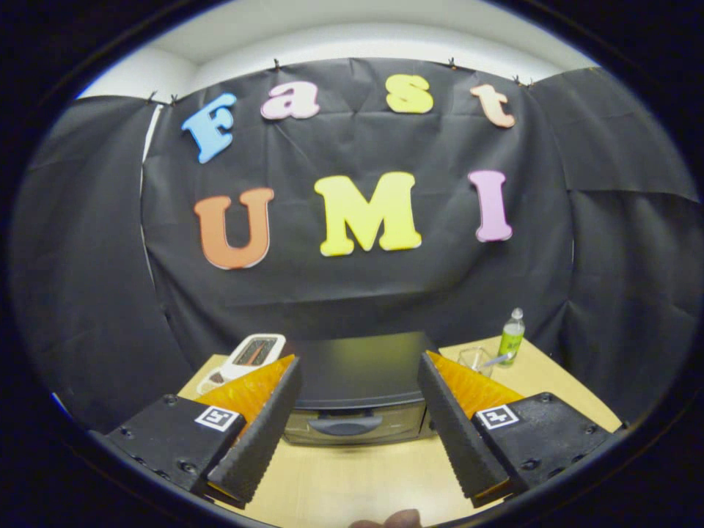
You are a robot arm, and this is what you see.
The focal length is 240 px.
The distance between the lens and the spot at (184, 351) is 32.5 inches.
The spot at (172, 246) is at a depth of 31.3 inches.
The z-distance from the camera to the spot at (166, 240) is 31.0 inches.
